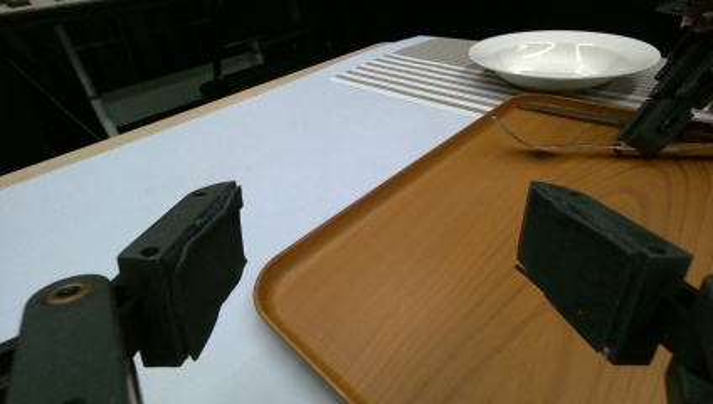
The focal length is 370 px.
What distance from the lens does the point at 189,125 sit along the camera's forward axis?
0.464 m

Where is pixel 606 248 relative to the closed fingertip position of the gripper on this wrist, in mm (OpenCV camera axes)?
(40, 7, -40)

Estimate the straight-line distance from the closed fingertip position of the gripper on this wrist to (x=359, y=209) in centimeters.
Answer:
16.2

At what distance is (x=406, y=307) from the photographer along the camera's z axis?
207 mm

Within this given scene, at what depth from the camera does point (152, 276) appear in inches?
2.69

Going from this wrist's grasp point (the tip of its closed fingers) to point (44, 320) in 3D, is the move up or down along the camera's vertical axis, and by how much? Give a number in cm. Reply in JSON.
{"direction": "down", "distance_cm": 1.7}

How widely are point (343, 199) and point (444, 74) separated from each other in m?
0.316

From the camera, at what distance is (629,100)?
0.404 metres

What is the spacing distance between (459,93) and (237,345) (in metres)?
0.395

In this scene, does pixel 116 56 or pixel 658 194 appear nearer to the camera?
pixel 658 194

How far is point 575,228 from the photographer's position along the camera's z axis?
0.080 meters

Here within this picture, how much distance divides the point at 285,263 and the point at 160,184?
190 millimetres

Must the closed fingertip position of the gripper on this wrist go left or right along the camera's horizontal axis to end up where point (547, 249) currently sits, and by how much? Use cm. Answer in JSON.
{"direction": "right", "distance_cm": 3.7}

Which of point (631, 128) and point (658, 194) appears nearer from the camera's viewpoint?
point (658, 194)

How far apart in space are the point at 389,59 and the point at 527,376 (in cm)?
54.4

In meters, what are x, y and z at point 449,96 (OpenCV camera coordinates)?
(0.117, -0.132, 0.457)

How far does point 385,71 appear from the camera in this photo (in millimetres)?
561

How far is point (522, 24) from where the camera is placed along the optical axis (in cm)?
106.6

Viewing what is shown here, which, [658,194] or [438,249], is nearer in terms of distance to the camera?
[438,249]

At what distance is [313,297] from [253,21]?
111.5 centimetres

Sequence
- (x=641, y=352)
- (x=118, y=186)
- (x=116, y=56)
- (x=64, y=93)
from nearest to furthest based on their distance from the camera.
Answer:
1. (x=641, y=352)
2. (x=118, y=186)
3. (x=64, y=93)
4. (x=116, y=56)

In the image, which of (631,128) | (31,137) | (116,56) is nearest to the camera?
(631,128)

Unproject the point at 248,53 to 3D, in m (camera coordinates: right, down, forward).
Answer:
(-0.532, -0.731, 1.782)

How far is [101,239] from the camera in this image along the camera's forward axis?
0.941 feet

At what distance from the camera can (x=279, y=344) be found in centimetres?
19.9

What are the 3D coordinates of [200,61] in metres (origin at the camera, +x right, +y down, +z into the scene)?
(-0.816, -0.738, 1.904)

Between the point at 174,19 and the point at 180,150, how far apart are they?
174.2 cm
